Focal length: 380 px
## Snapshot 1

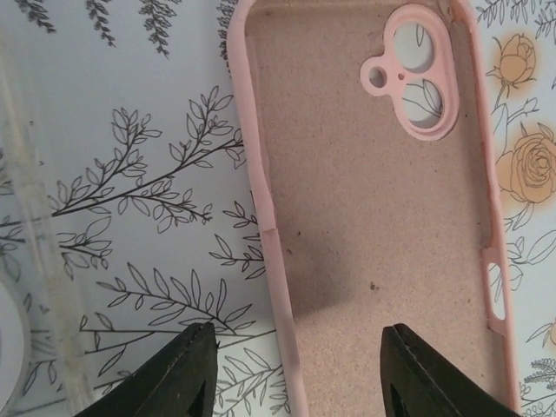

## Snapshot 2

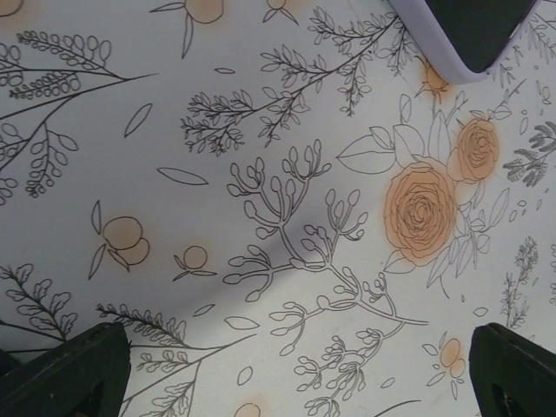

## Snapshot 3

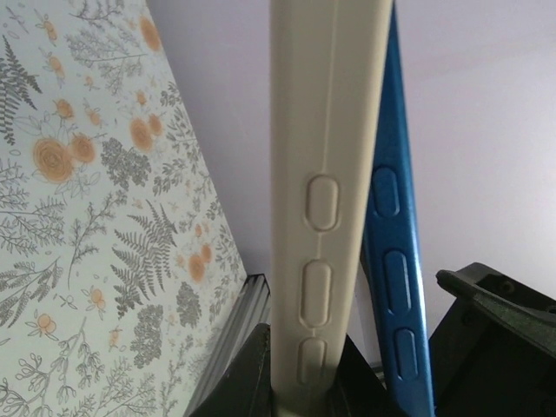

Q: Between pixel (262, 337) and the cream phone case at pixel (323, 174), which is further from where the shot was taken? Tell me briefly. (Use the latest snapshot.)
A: I'd go with pixel (262, 337).
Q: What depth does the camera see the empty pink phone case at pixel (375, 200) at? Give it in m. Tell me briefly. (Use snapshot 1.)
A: Looks like 0.113 m.
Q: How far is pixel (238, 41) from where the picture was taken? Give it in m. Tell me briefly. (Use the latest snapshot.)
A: Close to 0.608 m.
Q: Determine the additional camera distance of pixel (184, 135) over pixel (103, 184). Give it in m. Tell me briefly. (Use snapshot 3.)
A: The gap is 0.190 m.
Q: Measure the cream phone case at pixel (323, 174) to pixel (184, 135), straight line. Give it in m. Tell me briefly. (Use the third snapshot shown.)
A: It's about 0.567 m.
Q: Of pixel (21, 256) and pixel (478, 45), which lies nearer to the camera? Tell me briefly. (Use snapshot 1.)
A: pixel (21, 256)
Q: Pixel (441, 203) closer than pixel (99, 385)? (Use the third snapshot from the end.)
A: No
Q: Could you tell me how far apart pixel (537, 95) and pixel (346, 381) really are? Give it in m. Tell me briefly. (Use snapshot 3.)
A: I'd say 0.671 m.
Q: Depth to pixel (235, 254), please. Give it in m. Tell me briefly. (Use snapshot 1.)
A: About 0.104 m.
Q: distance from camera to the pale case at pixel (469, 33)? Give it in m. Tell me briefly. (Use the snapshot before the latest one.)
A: Around 0.132 m.
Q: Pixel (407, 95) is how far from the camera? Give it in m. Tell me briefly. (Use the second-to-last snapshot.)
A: I'd say 0.138 m.
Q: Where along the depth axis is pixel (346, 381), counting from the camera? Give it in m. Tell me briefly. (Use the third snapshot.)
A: I'd say 0.063 m.
